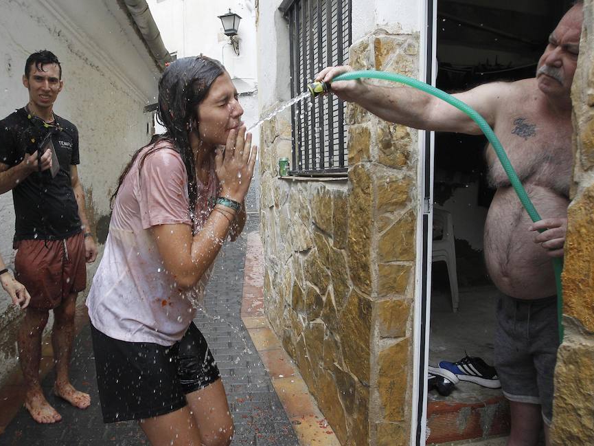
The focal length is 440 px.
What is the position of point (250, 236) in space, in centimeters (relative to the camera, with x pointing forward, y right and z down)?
(988, -102, 31)

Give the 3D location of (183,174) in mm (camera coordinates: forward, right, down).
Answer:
(1521, -389, -167)

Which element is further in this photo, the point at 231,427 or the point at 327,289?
the point at 327,289

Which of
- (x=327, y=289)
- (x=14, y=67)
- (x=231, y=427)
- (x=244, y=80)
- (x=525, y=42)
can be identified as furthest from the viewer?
(x=244, y=80)

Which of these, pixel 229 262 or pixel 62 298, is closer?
pixel 62 298

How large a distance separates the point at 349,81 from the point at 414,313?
1.13 m

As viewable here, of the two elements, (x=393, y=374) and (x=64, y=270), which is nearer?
(x=393, y=374)

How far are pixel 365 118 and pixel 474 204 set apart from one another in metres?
3.51

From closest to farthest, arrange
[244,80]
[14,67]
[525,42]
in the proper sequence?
[14,67] → [525,42] → [244,80]

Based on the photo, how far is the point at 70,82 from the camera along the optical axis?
16.7 ft

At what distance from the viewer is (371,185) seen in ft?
6.72

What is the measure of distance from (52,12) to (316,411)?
4.59 meters

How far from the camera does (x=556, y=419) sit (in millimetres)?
988

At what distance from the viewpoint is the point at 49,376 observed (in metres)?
3.32

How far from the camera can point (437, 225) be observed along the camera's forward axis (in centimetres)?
442

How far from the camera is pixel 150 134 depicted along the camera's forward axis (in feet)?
35.8

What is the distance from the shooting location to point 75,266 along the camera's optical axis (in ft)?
9.98

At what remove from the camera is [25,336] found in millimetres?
2801

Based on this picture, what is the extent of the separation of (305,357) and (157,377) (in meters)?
1.80

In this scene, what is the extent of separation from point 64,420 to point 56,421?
0.05m

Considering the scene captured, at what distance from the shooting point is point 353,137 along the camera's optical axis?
225cm

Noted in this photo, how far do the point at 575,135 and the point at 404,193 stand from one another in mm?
1099

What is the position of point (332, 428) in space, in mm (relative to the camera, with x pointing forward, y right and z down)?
(2772, 223, 1280)
